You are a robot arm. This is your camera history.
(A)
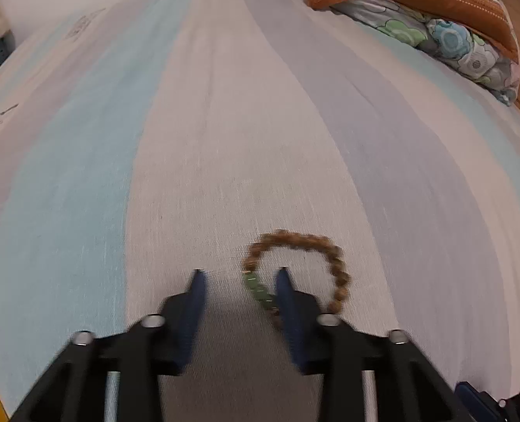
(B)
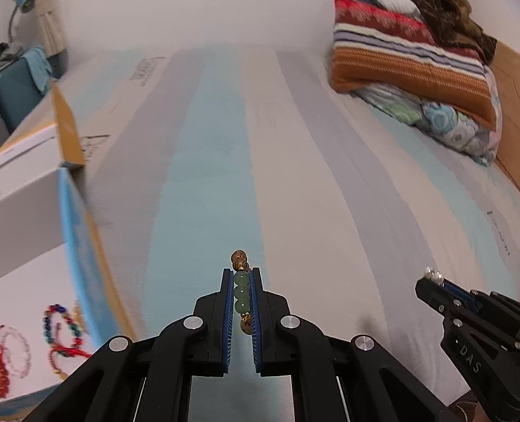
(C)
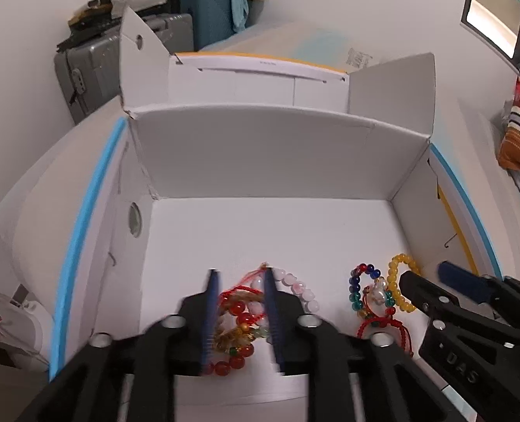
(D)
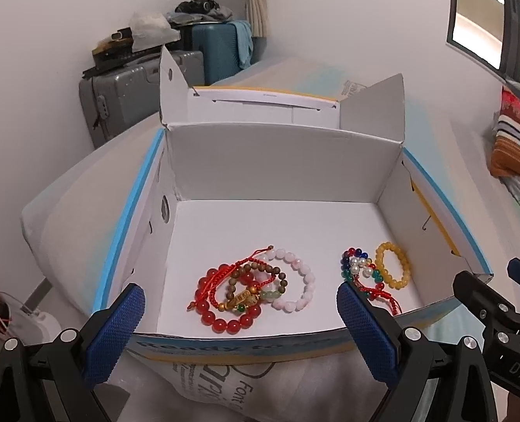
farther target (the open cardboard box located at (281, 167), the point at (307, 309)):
The open cardboard box located at (281, 167)
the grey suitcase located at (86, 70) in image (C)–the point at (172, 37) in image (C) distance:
0.315 meters
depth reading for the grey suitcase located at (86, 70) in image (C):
0.417 meters
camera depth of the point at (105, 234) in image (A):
0.122 meters
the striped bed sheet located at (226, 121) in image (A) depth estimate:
0.178 meters
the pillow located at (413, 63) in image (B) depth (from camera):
0.564 meters
